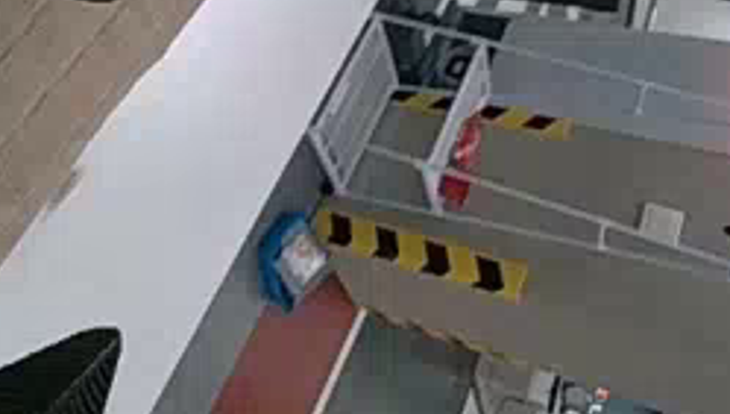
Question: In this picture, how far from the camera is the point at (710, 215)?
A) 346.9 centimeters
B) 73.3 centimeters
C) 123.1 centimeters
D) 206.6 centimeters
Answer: D

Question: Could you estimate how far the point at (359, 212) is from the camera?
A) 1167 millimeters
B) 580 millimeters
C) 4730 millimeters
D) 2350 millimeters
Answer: D

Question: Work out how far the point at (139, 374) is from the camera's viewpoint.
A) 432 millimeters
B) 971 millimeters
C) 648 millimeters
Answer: A

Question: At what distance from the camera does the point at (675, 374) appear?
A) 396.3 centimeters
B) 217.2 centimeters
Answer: B

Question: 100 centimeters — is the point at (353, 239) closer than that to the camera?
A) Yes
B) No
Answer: B

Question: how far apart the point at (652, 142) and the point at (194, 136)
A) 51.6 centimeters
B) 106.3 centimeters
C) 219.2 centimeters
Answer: C

